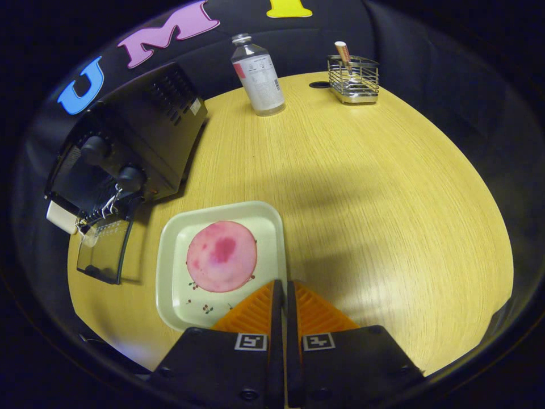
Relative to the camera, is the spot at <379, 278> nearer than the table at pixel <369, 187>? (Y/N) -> Y
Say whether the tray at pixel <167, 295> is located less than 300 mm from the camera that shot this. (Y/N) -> Y
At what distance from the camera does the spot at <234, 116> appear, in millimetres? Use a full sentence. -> From the look of it, the spot at <234, 116> is 330 mm from the camera.
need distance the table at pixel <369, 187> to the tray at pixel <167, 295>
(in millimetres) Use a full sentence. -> The distance separating the table at pixel <369, 187> and the tray at pixel <167, 295> is roughly 268 mm.
